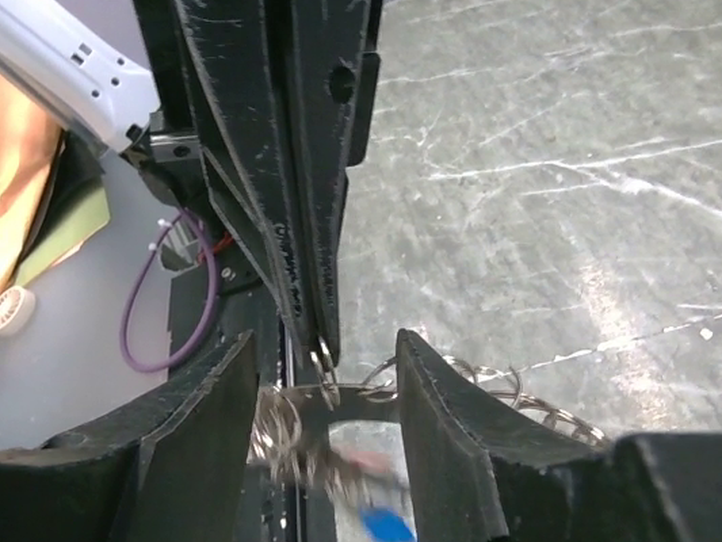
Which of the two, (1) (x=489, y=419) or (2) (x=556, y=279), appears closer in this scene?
(1) (x=489, y=419)

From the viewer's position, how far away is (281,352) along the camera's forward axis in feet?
1.48

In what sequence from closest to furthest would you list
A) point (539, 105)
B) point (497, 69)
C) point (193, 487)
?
point (193, 487) < point (539, 105) < point (497, 69)

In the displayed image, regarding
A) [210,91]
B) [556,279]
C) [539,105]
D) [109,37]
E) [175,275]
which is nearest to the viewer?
[210,91]

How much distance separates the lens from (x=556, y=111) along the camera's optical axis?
459 millimetres

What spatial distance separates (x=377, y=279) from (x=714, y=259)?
23.6 centimetres

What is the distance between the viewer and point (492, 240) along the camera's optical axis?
419mm

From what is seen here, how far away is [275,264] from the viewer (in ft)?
0.49

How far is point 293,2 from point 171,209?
1.759 ft

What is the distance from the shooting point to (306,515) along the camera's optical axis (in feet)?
1.21

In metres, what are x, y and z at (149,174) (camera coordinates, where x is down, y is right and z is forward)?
(-0.082, -0.179, 0.443)

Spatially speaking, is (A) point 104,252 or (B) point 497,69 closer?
(B) point 497,69

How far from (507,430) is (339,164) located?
89mm

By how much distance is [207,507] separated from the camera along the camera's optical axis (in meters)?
0.09

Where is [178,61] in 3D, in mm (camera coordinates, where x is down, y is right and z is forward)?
(-61, -54, 154)

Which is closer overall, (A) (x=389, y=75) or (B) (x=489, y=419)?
(B) (x=489, y=419)

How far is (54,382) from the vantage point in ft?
1.81

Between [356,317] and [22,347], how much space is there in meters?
0.43

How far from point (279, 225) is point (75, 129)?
0.74 m

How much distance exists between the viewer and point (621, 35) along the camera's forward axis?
18.57 inches

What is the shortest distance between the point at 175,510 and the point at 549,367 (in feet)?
1.03

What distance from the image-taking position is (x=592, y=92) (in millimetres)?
453

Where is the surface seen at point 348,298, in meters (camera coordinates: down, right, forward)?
(0.023, -0.011, 0.449)
